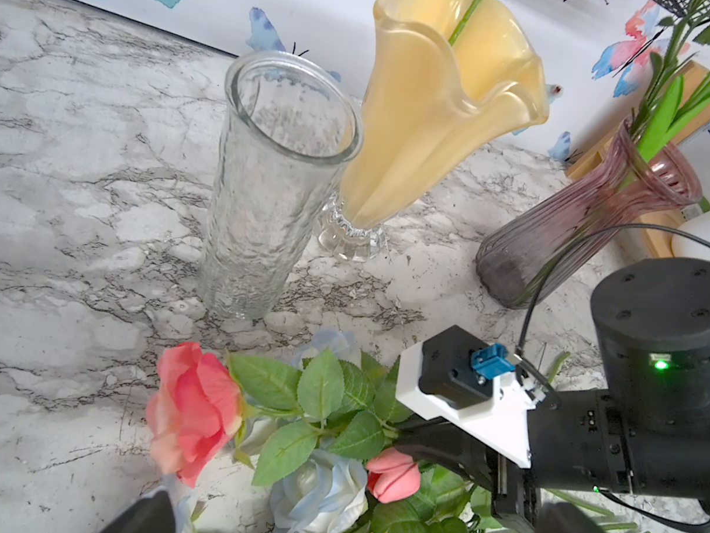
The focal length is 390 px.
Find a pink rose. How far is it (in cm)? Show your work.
Location: (396, 477)
Edge pixels: (380, 453), (403, 498)
Apparent span = sqrt((403 - 380)^2 + (498 - 453)^2) = 51 px
Physical span: about 3.6 cm
Depth = focal length * physical span / apparent span = 390 * 3.6 / 51 = 27.5 cm
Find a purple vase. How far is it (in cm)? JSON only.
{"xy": [630, 188], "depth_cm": 34.5}
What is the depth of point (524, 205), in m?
0.630
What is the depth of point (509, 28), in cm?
28.9
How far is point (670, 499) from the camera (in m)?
0.220
